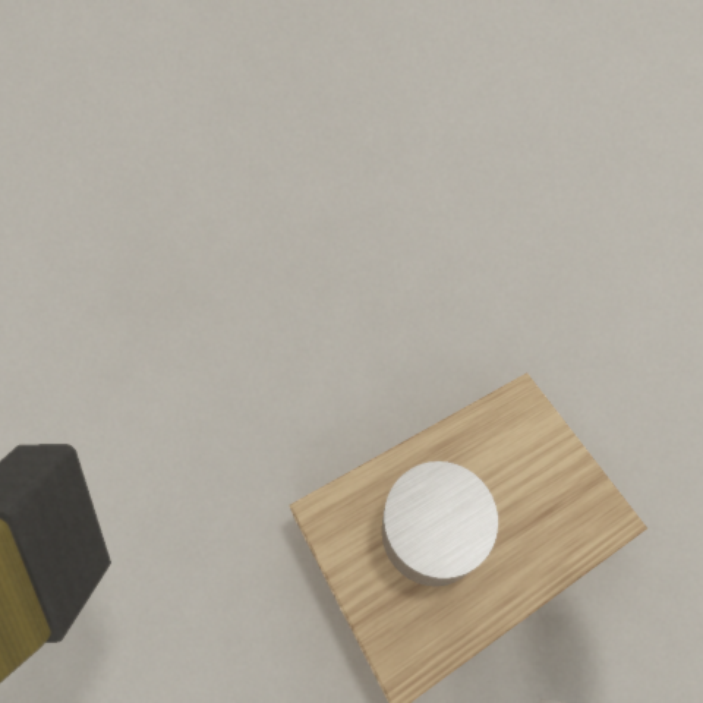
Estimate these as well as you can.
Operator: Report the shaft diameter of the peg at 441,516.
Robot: 2.7 centimetres
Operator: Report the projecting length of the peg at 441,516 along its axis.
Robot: 1.5 centimetres
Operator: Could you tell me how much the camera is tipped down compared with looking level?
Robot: 61 degrees
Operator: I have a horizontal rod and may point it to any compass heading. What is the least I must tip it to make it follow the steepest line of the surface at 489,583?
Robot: 0 degrees
